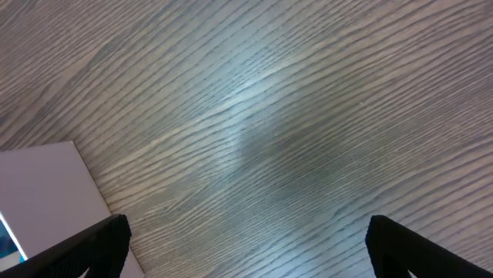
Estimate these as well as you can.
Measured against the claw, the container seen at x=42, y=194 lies left.
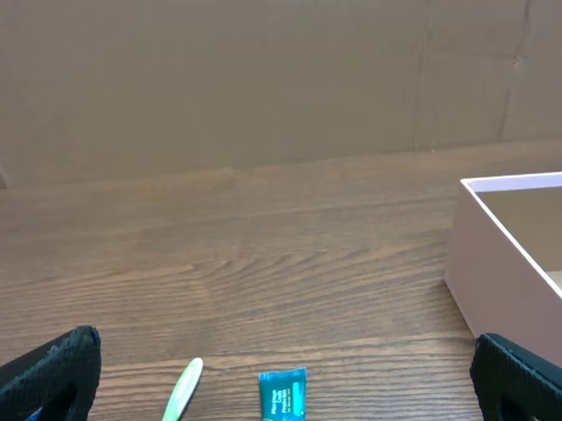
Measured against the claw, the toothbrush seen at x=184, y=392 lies left.
